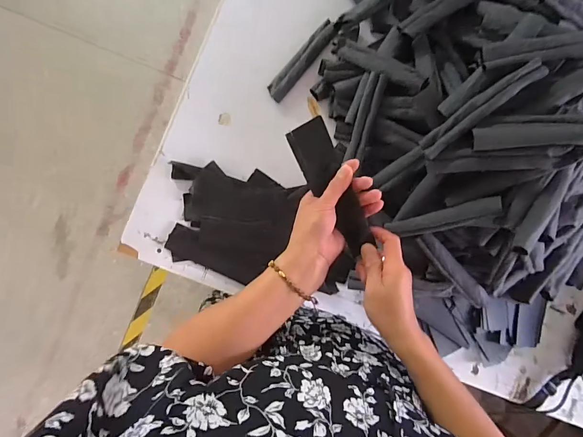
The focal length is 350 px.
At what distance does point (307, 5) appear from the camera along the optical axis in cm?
68.2

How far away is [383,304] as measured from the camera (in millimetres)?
409

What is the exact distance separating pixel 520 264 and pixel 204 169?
587mm

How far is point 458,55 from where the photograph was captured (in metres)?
0.62

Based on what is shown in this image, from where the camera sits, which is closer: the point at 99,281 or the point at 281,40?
the point at 281,40

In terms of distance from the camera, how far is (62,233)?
150.8cm

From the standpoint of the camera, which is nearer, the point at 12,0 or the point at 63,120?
the point at 63,120

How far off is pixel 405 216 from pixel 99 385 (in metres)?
0.50

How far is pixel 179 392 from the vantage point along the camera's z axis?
10.22 inches

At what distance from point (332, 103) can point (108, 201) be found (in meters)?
1.18

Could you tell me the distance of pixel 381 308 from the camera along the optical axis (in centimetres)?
41.0

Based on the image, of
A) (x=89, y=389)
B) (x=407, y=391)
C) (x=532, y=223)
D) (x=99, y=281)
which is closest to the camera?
(x=89, y=389)

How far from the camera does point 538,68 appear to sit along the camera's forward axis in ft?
1.52

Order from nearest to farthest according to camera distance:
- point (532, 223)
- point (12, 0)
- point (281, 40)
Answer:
1. point (532, 223)
2. point (281, 40)
3. point (12, 0)

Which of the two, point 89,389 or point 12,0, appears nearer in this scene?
point 89,389

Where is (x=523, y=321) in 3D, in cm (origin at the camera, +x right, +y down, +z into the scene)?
(45.9, 20.5, 67.3)

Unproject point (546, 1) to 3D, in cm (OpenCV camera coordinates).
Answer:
(37.9, -32.3, 50.3)

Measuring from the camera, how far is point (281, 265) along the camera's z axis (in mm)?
418

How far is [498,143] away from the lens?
47.5 cm

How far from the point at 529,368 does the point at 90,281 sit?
150.9 cm

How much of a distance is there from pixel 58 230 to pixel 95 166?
1.017 ft

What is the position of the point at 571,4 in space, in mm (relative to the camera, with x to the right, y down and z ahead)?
(430, -330, 519)

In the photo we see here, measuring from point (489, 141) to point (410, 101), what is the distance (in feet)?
0.53
